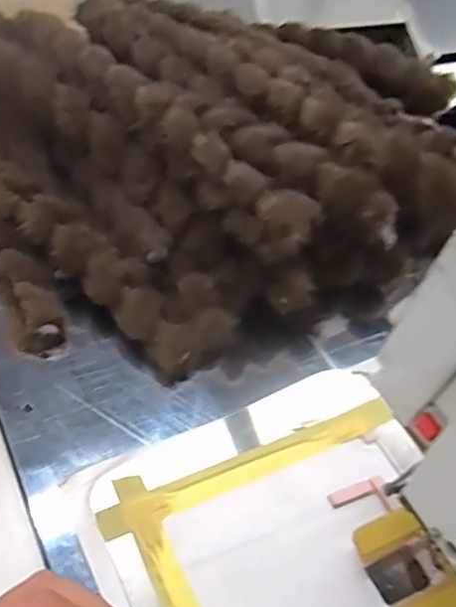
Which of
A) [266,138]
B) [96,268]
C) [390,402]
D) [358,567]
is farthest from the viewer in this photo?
[266,138]

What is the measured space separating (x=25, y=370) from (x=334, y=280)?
305 millimetres

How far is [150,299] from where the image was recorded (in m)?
0.506

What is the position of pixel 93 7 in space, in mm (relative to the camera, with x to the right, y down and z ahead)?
(-150, -325, 669)

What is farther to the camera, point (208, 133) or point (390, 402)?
point (208, 133)

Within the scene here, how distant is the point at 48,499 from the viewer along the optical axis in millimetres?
414

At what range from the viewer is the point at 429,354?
13.53 inches

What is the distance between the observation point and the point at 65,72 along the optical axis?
23.20 inches

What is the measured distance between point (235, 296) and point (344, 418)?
0.470ft

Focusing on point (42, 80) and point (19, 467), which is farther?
point (42, 80)

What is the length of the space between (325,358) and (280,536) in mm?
171

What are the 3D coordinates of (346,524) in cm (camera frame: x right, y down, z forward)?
(9.0, 16.9, 44.8)

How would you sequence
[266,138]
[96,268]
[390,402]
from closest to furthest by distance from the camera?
1. [390,402]
2. [96,268]
3. [266,138]

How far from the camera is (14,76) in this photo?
0.599 meters

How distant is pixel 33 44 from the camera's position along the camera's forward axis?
61.3 centimetres

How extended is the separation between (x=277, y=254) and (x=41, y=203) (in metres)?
0.214

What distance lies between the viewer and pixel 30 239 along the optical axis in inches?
20.48

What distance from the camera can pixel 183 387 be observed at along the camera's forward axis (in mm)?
506

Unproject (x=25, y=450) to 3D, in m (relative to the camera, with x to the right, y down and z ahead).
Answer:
(-0.158, 0.115, 0.438)

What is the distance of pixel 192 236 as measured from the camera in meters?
0.552

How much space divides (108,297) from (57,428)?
122mm

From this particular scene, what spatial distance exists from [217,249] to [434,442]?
0.877 ft

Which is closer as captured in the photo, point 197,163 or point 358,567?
point 358,567
